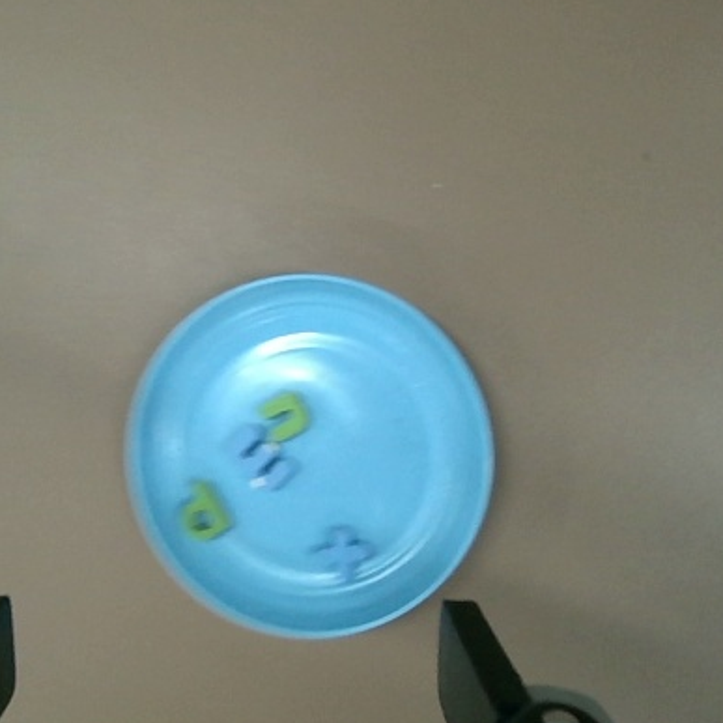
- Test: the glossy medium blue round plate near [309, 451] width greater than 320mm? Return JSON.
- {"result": false}
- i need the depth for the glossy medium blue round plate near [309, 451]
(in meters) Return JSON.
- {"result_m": 0.416}
